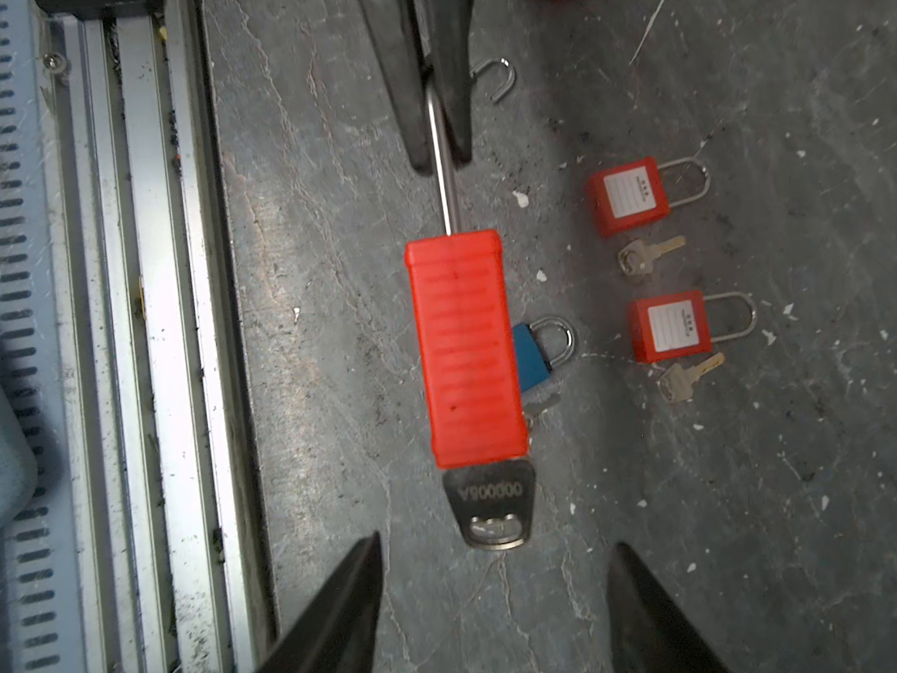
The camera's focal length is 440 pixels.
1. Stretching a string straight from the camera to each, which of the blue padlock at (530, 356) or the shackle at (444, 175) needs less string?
The shackle
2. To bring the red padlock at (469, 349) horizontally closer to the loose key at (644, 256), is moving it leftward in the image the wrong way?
Yes
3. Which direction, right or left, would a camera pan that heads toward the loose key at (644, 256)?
Right
